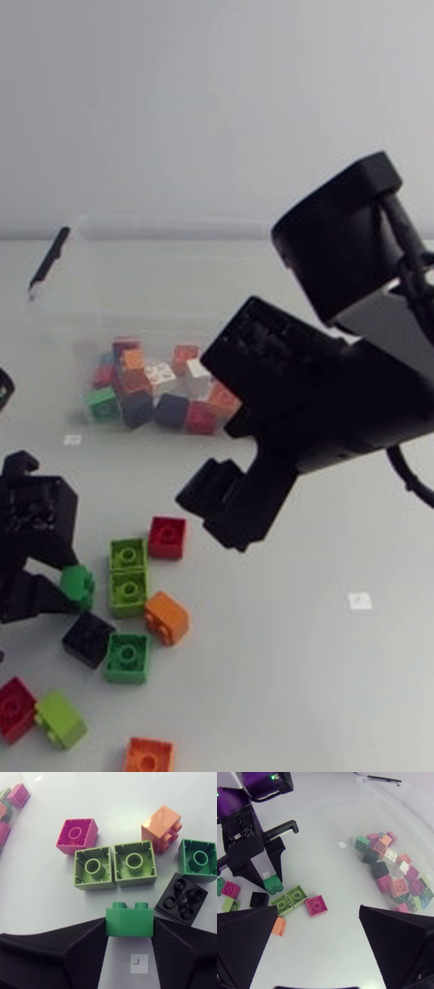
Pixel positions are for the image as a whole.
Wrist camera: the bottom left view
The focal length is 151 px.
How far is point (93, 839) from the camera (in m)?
0.140
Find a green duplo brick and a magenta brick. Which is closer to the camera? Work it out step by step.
Green duplo brick: pixel (130, 919), depth: about 9.3 cm
Magenta brick: pixel (75, 835), depth: about 13.7 cm
Compare the depths: 9.3 < 13.7
Closer: green duplo brick
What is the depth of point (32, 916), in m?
0.135
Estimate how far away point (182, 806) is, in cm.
15.3
